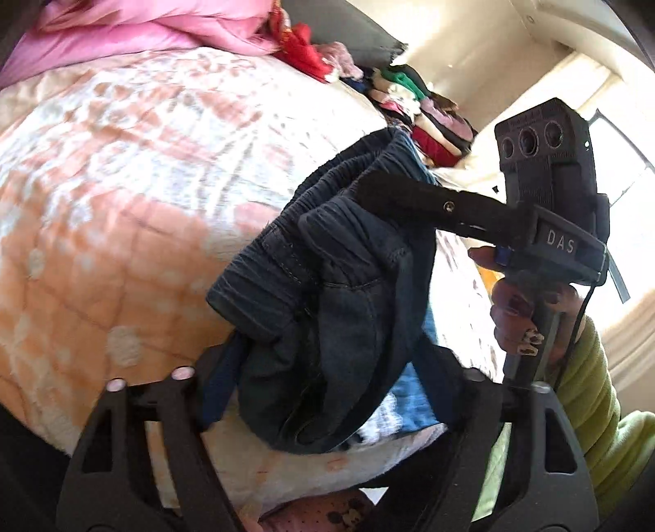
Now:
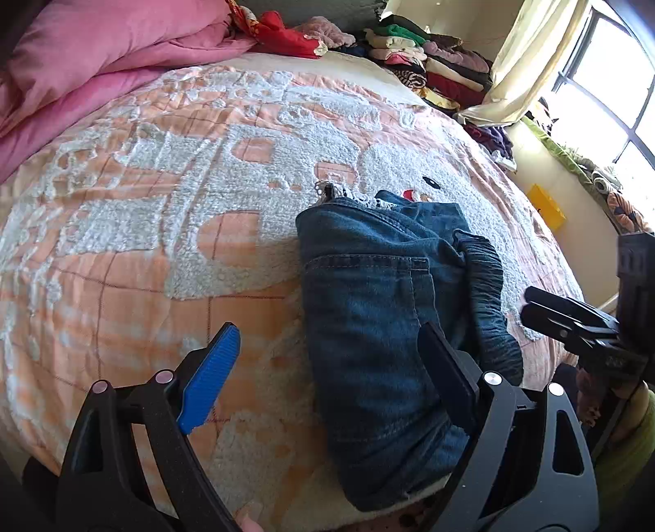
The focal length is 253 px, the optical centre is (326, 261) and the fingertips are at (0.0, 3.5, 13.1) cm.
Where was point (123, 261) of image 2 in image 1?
[163, 210]
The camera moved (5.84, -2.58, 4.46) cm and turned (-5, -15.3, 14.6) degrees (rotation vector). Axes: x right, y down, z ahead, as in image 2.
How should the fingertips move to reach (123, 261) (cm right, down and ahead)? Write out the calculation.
Match in image 1: (163, 210)
Lens distortion: too large to triangulate
Depth by eye ≈ 13.3 cm
Right of the camera ≈ -14.1 cm
Down from the camera ≈ 0.0 cm
Offset = (right, down, depth) - fingertips = (-14.1, 0.0, 13.3) - (0.0, 3.5, 13.1) = (-14.1, -3.5, 0.2) cm
Between the fingers? no
